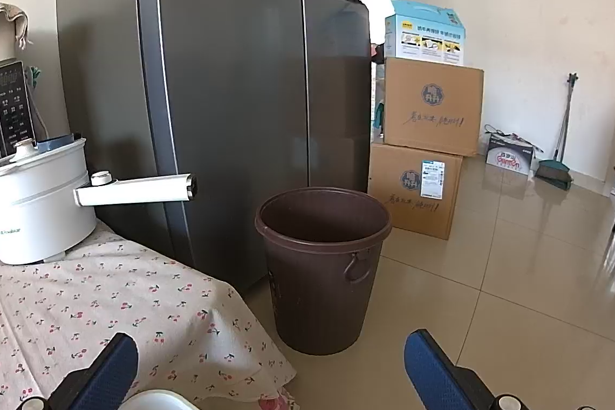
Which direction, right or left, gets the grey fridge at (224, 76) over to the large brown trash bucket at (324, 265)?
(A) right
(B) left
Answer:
A
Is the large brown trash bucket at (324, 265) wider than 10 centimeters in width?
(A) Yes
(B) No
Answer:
A
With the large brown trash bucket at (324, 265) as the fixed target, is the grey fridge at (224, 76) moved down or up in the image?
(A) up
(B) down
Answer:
B
